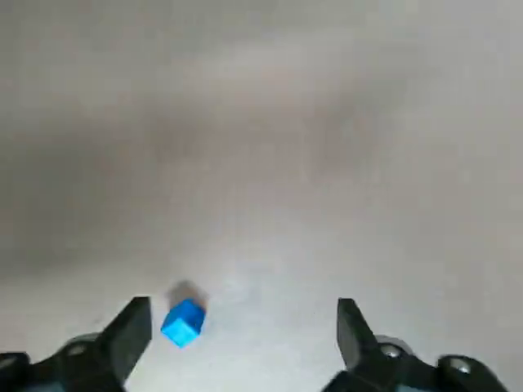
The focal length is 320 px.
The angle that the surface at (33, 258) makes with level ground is 0°.
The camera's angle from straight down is 20°.
